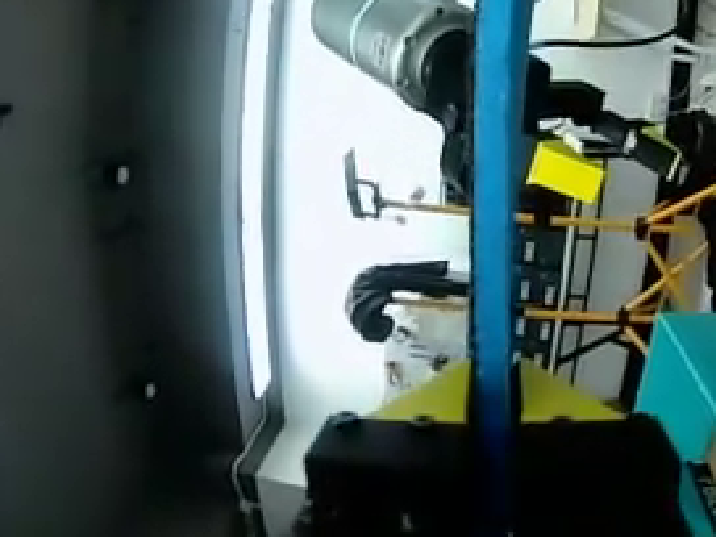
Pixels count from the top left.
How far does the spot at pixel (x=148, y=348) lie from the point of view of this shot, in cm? Around 352.9 cm.
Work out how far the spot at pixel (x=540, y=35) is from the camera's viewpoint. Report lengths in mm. Roughly 2693 mm from the viewpoint.
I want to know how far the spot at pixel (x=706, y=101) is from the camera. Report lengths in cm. Close to 240.7 cm.
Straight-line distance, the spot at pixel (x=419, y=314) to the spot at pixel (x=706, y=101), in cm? Just about 206.3 cm.
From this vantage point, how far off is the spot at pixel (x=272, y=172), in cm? 340.4 cm or so.
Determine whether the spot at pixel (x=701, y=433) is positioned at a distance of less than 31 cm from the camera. no
